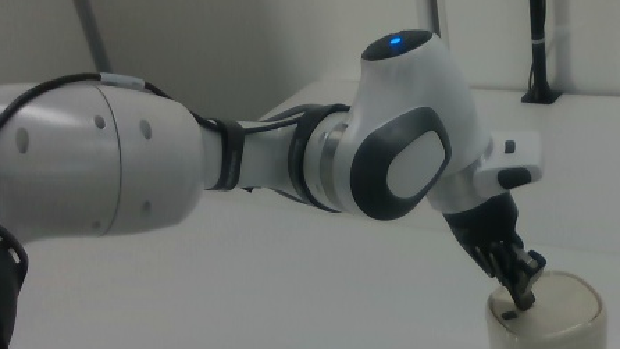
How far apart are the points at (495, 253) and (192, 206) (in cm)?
37.4
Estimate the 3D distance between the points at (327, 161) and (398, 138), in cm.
6.9
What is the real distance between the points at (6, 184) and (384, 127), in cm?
31.8
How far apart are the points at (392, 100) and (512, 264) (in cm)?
25.1
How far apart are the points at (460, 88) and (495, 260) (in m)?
0.21
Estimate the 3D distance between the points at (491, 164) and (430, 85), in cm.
10.5
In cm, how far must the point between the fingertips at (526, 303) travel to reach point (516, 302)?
1.7
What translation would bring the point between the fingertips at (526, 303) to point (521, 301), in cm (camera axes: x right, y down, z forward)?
-0.7, -0.4, -1.6
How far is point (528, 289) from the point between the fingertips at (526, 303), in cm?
3.0
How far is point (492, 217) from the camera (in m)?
0.87
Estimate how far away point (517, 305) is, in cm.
98.0
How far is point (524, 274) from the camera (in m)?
0.89
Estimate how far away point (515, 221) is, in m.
0.89
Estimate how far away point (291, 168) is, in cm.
80.3
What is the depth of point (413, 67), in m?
0.75
